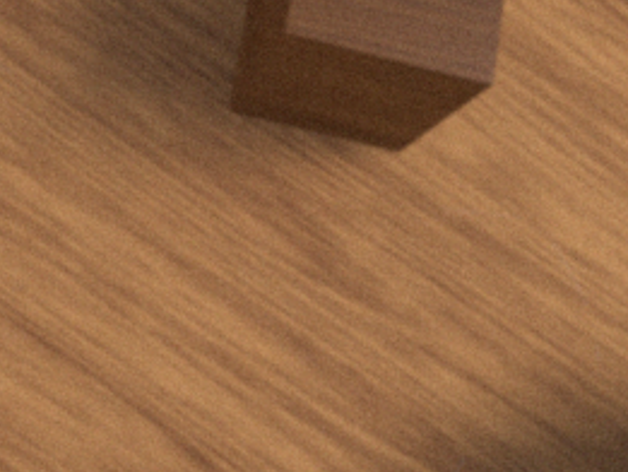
From the lens, the spot at pixel [75, 384] is about 27 cm away.
From the lens, the spot at pixel [282, 217] is about 30 cm away.
From the lens, the spot at pixel [157, 148] is about 29 cm away.
From the lens, the spot at pixel [234, 393] is about 28 cm away.
From the lens, the spot at pixel [513, 441] is about 31 cm away.
From the lens, the spot at pixel [376, 13] is about 26 cm away.
The spot at pixel [376, 13] lies at a distance from the spot at pixel [75, 384] of about 13 cm.
